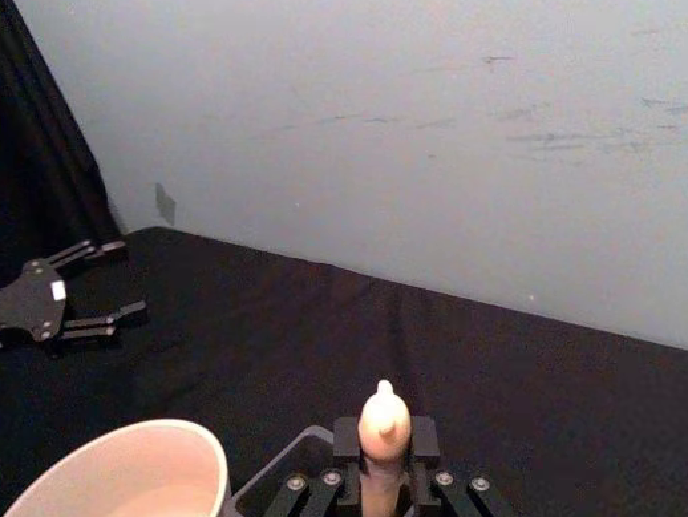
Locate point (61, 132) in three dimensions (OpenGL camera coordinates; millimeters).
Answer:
(-491, 220, -923)

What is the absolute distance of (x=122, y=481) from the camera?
13.13 inches

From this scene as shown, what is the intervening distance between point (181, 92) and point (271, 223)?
0.202 meters

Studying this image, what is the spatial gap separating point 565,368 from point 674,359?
76 millimetres

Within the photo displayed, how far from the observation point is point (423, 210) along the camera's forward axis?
1.637 feet

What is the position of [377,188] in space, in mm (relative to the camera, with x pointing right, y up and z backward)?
(34, 70, -525)

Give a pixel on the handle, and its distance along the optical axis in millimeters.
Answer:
(383, 459), 147 millimeters

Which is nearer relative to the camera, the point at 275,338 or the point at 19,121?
the point at 275,338

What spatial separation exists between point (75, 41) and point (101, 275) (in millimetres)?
352

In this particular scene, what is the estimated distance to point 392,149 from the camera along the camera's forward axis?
1.602 feet

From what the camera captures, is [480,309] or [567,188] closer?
[567,188]

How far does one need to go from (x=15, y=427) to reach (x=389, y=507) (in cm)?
46.3

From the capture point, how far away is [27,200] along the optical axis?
3.061 ft

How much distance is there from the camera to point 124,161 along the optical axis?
2.896 feet

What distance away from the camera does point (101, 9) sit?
0.703m

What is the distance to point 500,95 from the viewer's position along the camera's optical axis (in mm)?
393

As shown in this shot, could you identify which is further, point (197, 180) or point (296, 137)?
point (197, 180)

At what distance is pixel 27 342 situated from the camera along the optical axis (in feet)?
1.248
